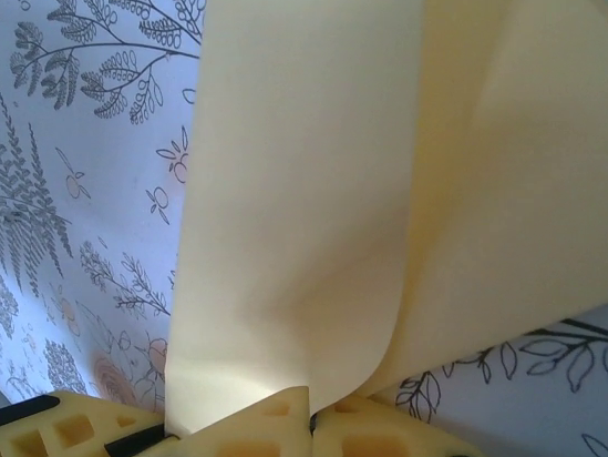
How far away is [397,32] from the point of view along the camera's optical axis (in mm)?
62

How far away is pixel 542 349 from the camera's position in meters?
0.06

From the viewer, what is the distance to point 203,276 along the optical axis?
105 mm

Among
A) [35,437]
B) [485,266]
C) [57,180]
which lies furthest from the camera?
[57,180]

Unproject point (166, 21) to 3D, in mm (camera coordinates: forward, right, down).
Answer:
(91, -29, -43)

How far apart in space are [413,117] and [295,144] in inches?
0.89

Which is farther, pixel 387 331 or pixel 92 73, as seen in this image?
pixel 92 73

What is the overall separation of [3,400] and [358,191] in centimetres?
41.9

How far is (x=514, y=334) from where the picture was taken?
0.06 meters

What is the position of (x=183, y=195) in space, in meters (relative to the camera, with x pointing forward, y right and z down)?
(0.105, -0.029, -0.008)

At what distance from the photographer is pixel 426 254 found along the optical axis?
0.221 ft

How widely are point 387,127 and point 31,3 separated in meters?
0.12

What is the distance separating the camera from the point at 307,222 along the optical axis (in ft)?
0.26

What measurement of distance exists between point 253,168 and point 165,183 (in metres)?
0.03

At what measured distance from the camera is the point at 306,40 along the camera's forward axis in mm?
71

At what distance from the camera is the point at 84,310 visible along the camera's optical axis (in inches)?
6.74

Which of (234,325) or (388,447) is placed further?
(234,325)

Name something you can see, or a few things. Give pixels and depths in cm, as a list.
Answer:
- paper (315, 176): 7.7 cm
